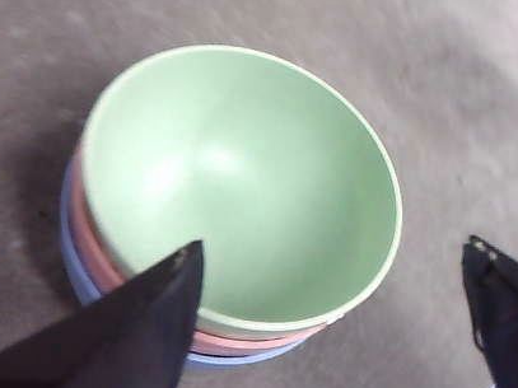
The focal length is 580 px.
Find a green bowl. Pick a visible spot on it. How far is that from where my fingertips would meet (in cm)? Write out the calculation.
Where the fingertips would meet: pixel (335, 257), depth ≈ 13.3 cm
Green bowl: pixel (238, 185), depth ≈ 36.0 cm
Ahead = object depth − fingertip depth = 36.0 − 13.3 = 22.7 cm
Right of the fingertips ≈ -6.0 cm
Down from the fingertips ≈ 0.1 cm
Total distance = √(ahead² + right² + down²) = √(22.7² + (-6.0)² + 0.1²) = 23.5 cm
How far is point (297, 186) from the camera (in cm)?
35.0
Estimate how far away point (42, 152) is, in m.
0.343
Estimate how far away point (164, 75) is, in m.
0.287
